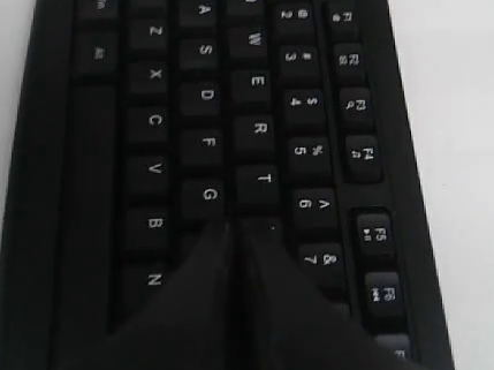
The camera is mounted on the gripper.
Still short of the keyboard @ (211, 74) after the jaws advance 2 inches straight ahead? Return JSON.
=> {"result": true}
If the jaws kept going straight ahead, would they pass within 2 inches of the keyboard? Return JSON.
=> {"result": true}
